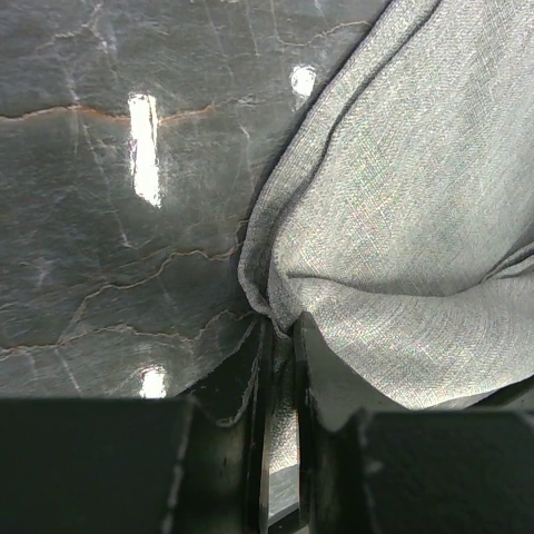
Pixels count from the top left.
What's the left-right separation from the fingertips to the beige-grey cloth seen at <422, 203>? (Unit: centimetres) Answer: right: 5.6
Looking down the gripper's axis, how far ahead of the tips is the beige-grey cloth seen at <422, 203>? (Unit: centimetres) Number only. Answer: 5.2
